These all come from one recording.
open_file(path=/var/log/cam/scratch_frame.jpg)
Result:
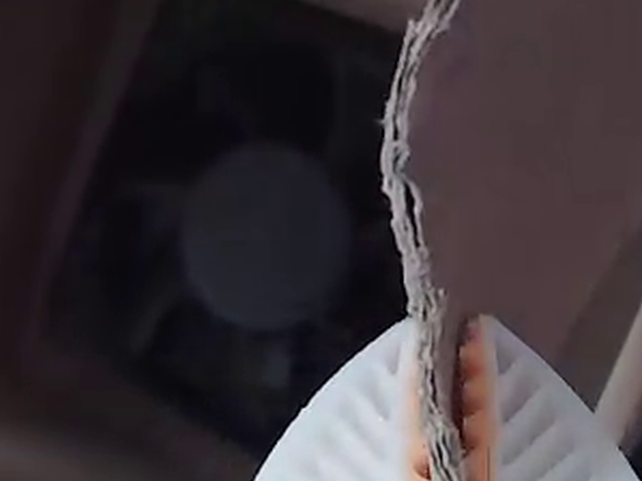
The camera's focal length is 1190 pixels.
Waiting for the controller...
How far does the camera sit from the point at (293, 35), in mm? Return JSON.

{"estimate_mm": 258}

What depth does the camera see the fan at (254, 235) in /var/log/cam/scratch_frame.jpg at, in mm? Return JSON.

{"estimate_mm": 259}

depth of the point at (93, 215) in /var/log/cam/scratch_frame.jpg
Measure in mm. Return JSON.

{"estimate_mm": 272}

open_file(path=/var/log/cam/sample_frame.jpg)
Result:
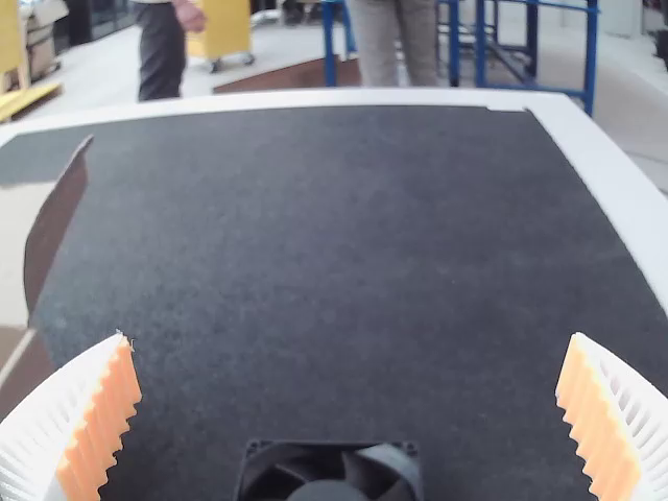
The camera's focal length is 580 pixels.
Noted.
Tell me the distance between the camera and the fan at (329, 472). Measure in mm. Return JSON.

{"estimate_mm": 296}

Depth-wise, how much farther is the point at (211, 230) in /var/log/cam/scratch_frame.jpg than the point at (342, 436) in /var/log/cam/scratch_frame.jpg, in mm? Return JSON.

{"estimate_mm": 122}

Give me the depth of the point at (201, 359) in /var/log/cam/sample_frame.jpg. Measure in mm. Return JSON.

{"estimate_mm": 405}

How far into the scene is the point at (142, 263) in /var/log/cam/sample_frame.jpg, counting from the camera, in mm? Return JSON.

{"estimate_mm": 528}

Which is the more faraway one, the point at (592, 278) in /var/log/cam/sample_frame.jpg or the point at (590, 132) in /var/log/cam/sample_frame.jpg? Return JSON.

{"estimate": "point at (590, 132) in /var/log/cam/sample_frame.jpg"}

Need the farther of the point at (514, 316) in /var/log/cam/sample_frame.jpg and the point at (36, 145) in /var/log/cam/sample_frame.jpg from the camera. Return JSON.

{"estimate": "point at (36, 145) in /var/log/cam/sample_frame.jpg"}

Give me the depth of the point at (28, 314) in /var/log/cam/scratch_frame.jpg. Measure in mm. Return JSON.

{"estimate_mm": 307}

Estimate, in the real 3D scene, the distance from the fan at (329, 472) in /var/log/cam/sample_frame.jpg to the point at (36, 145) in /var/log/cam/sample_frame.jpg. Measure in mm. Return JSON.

{"estimate_mm": 906}

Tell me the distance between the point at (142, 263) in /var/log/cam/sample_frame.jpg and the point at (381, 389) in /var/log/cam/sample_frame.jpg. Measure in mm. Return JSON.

{"estimate_mm": 280}

